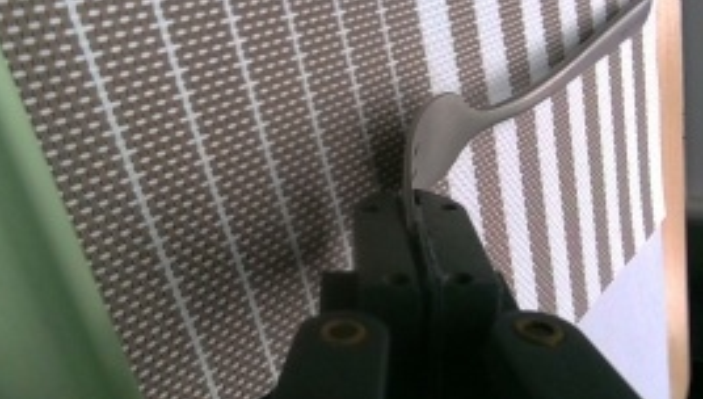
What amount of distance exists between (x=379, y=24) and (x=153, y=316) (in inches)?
2.91

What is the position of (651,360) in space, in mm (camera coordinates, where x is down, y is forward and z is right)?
(78, 273, 145)

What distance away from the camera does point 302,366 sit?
6.3cm

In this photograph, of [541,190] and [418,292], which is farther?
[541,190]

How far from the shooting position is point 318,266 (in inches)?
4.61

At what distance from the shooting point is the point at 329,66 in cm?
11.4

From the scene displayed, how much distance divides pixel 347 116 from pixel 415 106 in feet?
0.071

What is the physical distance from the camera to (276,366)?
0.112 metres

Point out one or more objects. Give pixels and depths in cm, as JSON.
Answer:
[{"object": "metal fork", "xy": [539, 93], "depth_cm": 16.4}, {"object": "striped placemat", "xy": [232, 90], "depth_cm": 10.0}]

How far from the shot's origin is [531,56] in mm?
165

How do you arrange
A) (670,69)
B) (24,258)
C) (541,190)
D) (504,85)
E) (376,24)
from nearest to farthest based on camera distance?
(24,258) < (376,24) < (504,85) < (541,190) < (670,69)

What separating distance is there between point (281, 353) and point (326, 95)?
5.2cm

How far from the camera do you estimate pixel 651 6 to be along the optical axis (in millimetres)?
215

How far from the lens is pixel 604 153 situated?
21.0 centimetres

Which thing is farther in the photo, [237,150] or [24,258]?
[237,150]

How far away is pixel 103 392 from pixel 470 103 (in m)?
0.106

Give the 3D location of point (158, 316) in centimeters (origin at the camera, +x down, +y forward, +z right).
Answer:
(1.9, 9.4, -3.2)

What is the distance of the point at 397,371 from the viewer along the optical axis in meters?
0.077
